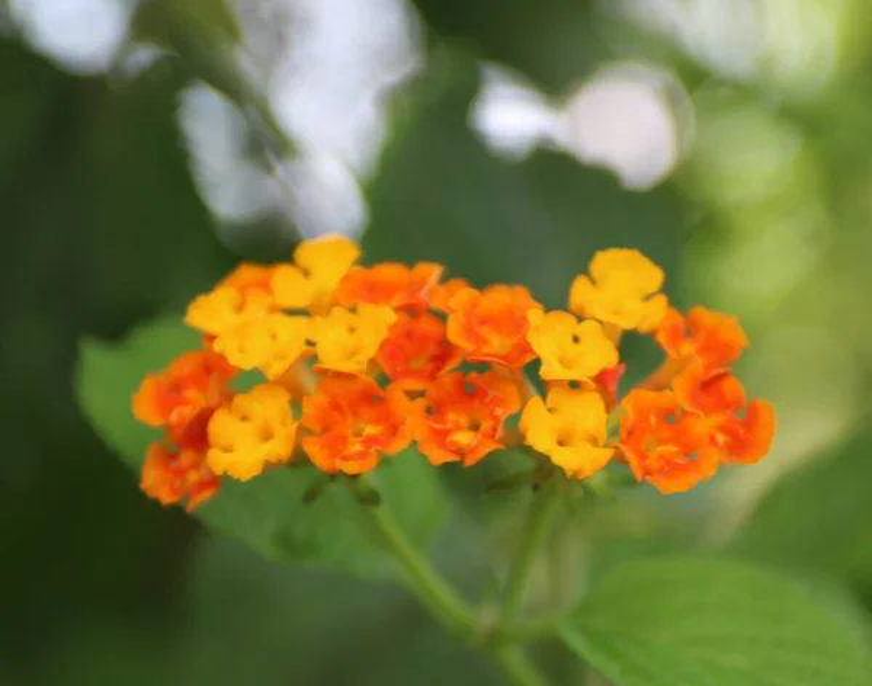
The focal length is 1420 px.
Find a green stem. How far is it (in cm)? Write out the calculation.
Location: (528, 551)
Edges: (505, 624), (551, 486)
Apparent size = √((551 − 505)² + (624 − 486)²) = 145 px
True size ≈ 1.2 cm
Depth = focal length × true size / apparent size = 1420 × 1.2 / 145 = 11.8 cm
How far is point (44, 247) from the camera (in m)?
0.167
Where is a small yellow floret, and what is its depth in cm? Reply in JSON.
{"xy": [252, 432], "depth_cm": 10.2}
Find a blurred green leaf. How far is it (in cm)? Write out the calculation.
Location: (272, 490)
Edges: (80, 368), (426, 542)
Apparent size = √((426 − 80)² + (542 − 368)²) = 387 px
True size ≈ 3.5 cm
Depth = focal length × true size / apparent size = 1420 × 3.5 / 387 = 12.8 cm
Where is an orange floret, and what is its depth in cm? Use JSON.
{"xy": [353, 423], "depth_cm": 10.1}
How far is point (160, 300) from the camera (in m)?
0.165
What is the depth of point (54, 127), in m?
0.169
